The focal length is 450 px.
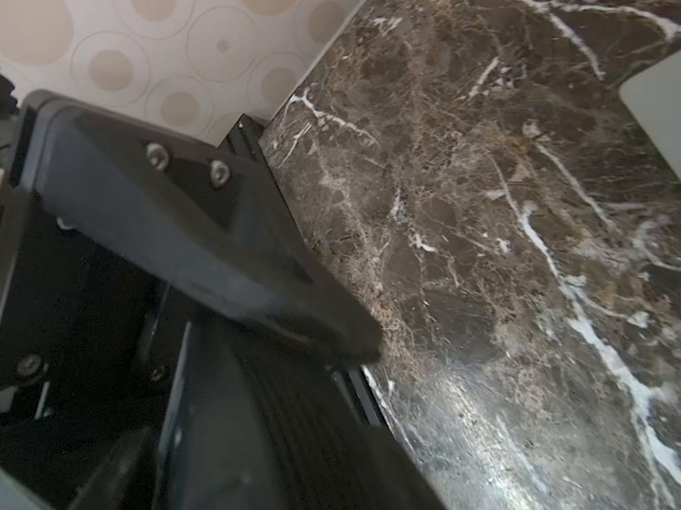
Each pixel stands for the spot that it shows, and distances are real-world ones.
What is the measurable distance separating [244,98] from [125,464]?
25.31 inches

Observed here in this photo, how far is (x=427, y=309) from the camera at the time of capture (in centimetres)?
40.8

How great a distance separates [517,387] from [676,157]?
0.17 m

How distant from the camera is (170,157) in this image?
4.20 inches

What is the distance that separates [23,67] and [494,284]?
1.902 feet

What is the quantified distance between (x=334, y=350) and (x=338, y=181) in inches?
17.23

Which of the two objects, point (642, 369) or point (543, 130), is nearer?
point (642, 369)

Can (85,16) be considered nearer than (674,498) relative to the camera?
No

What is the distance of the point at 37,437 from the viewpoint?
11.5 centimetres

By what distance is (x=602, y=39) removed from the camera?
372 millimetres

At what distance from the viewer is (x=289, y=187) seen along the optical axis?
0.56 meters

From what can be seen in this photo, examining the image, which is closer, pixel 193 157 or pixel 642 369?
pixel 193 157

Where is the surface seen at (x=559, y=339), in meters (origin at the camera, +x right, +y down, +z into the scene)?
(0.142, 0.050, 0.345)

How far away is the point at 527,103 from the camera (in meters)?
0.40

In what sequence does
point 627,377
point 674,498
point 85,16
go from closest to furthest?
point 674,498, point 627,377, point 85,16

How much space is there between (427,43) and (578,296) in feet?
0.91

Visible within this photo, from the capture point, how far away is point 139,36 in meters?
0.53

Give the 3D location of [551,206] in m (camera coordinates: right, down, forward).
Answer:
(0.151, -0.036, 0.367)

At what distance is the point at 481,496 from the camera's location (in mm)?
351

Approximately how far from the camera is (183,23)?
0.54 m

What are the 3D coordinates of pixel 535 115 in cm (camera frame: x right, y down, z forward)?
(15.3, -10.8, 39.0)

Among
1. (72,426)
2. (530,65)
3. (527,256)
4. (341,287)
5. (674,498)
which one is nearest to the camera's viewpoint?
(341,287)
